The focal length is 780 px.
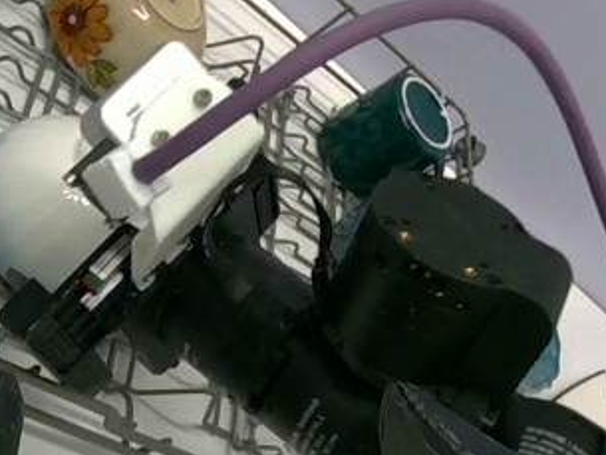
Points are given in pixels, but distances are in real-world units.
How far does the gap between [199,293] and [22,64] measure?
0.944 feet

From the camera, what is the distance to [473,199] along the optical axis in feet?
0.905

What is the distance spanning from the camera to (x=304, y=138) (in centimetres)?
69.8

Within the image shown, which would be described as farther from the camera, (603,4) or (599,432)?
(603,4)

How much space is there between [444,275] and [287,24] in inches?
22.68

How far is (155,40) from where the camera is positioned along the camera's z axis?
1.714 feet

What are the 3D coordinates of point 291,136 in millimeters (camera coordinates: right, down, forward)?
(-12, -79, 697)

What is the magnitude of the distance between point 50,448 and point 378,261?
25.3 cm

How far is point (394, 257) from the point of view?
247 mm

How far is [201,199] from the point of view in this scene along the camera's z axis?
0.854ft

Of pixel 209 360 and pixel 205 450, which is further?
pixel 205 450

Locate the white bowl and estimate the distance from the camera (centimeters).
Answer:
(24, 199), 40.2 centimeters

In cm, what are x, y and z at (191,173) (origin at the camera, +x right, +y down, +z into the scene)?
(-3.6, -1.7, 25.3)

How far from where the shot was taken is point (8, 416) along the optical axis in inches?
5.44

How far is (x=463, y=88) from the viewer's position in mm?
836

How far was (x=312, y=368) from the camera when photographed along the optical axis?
28.6 centimetres
